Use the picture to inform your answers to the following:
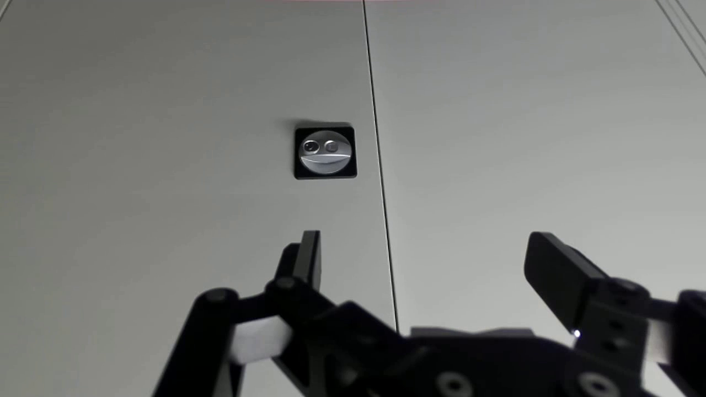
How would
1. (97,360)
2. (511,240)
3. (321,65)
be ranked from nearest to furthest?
1. (97,360)
2. (511,240)
3. (321,65)

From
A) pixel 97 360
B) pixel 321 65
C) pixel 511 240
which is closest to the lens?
pixel 97 360

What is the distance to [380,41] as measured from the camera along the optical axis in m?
0.680

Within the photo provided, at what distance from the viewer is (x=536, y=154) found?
1.878 feet

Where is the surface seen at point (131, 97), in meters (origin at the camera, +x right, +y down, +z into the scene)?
(-0.328, -0.153, 0.574)

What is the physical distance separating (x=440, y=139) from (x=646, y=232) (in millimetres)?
305

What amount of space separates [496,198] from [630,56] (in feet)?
1.367

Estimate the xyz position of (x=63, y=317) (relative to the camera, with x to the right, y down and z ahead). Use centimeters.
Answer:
(-32.2, 13.6, 42.9)

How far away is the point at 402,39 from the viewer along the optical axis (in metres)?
0.684

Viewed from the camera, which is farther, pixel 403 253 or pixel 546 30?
pixel 546 30

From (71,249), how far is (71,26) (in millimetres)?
407

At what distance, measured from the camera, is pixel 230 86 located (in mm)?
594

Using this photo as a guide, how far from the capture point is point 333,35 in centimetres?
65.9

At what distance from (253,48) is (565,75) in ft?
1.757

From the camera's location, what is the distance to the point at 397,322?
452 millimetres

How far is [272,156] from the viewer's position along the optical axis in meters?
0.542

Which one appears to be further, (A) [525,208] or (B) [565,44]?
(B) [565,44]

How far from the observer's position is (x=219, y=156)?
0.536 metres

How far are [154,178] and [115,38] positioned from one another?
28.8cm

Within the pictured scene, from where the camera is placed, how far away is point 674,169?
1.866ft

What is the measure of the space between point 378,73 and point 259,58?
199mm

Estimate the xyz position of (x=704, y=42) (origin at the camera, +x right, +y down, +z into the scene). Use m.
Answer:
(0.673, -0.293, 0.713)

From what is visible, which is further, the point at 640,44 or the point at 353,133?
the point at 640,44
